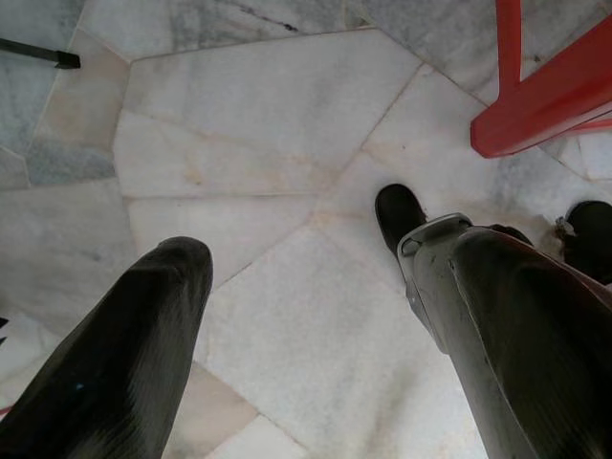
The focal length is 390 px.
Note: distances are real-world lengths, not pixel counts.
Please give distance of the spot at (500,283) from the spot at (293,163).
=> approx. 578 mm
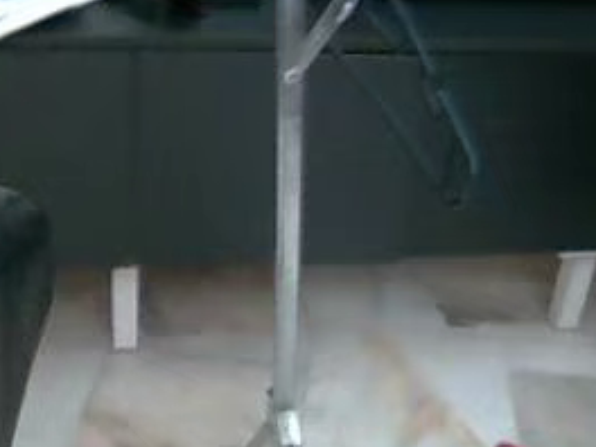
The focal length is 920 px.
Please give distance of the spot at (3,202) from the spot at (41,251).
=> approx. 8 mm
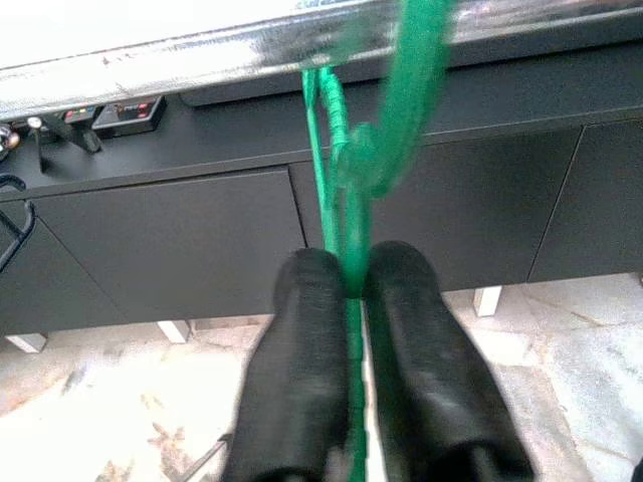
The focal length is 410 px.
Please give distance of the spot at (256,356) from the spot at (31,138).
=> approx. 755 mm
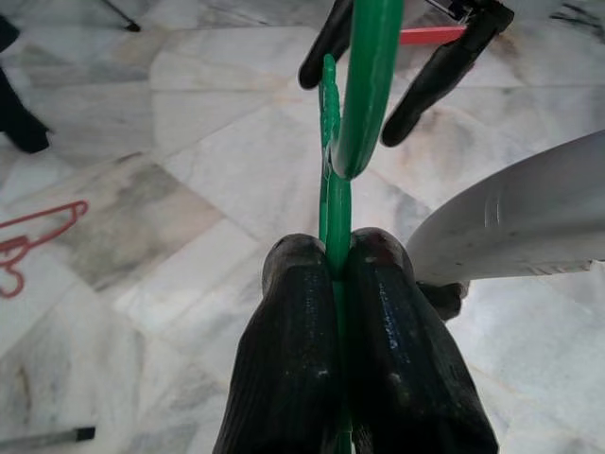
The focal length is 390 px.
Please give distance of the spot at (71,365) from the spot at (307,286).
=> approx. 891 mm
